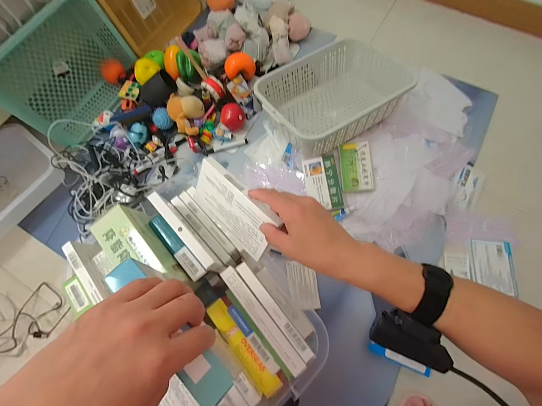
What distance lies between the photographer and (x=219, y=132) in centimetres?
72.3

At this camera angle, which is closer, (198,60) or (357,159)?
(357,159)

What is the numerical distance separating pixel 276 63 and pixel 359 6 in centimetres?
44.7

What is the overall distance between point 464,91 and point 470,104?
44 millimetres

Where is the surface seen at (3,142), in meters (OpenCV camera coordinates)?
(-0.735, -0.167, 0.705)

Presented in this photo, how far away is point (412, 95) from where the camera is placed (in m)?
0.730

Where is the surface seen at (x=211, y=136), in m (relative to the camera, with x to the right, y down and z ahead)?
(-0.171, -0.190, 0.732)

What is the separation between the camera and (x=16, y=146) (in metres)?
0.734

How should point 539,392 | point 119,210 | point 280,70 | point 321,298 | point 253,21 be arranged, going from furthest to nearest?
point 253,21, point 280,70, point 321,298, point 119,210, point 539,392

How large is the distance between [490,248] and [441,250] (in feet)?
0.332

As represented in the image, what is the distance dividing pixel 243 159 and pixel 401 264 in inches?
20.97

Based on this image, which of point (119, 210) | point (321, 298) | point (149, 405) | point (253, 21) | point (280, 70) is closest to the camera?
point (149, 405)

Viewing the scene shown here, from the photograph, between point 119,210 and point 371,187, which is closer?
point 119,210

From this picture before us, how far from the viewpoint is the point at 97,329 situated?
166 mm

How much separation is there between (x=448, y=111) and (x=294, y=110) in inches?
17.17

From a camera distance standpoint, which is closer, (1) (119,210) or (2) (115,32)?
(1) (119,210)

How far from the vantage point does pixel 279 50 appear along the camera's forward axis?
31.00 inches

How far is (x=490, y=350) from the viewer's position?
22.2cm

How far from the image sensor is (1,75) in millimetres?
611

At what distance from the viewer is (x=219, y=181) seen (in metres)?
0.368

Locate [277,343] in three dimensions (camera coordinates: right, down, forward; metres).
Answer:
(0.008, 0.176, 0.321)

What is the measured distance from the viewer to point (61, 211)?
695mm

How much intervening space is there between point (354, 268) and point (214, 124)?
63.1 centimetres
